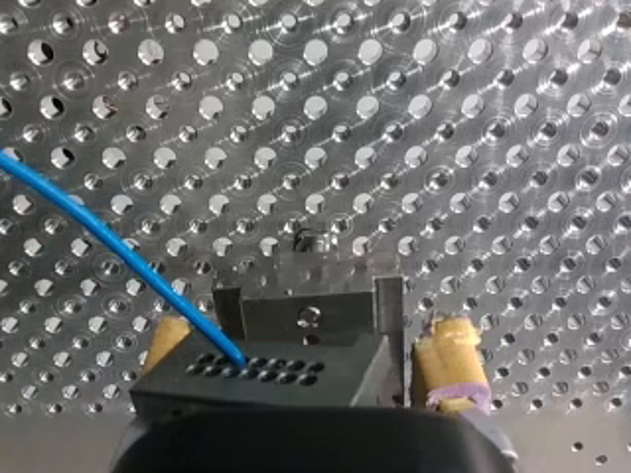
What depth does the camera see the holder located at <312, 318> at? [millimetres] 132 mm
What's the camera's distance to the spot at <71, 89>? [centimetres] 23.5 cm
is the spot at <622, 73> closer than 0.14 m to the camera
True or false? false
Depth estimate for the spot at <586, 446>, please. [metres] 0.315 m
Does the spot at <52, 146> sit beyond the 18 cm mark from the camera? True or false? true
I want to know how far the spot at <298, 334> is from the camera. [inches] 5.3 in
